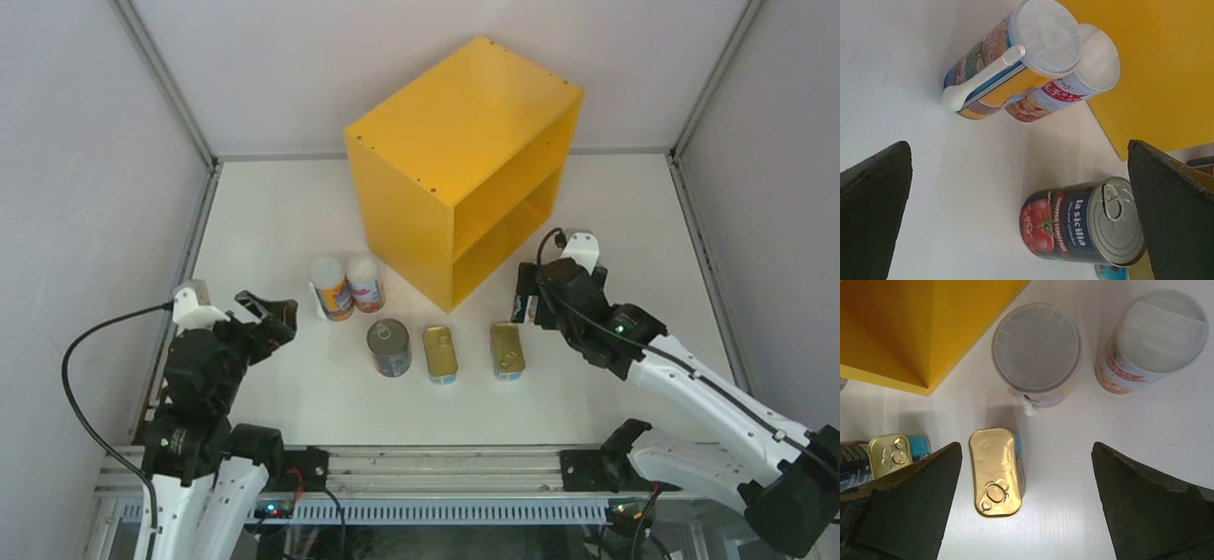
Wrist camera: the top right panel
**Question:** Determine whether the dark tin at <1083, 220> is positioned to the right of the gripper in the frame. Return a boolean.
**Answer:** true

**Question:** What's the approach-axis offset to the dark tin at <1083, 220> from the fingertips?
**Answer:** 38mm

